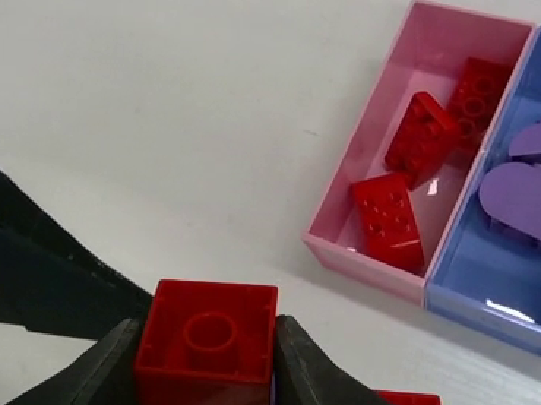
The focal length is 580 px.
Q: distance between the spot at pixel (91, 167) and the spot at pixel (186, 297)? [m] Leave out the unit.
0.360
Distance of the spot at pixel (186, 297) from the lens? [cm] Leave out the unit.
14.8
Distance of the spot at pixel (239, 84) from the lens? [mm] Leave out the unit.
471
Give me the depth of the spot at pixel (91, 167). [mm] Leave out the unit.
480
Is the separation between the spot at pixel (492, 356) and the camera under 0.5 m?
Yes.
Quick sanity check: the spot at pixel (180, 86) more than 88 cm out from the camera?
No.
